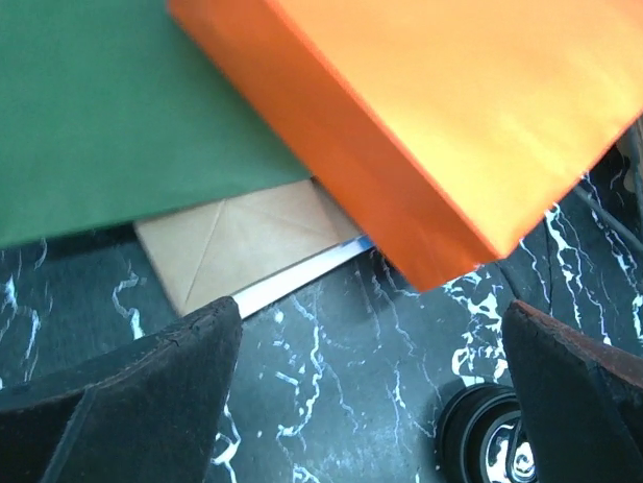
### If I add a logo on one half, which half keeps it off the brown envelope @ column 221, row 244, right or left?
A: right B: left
A

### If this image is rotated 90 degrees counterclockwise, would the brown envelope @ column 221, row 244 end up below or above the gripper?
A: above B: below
B

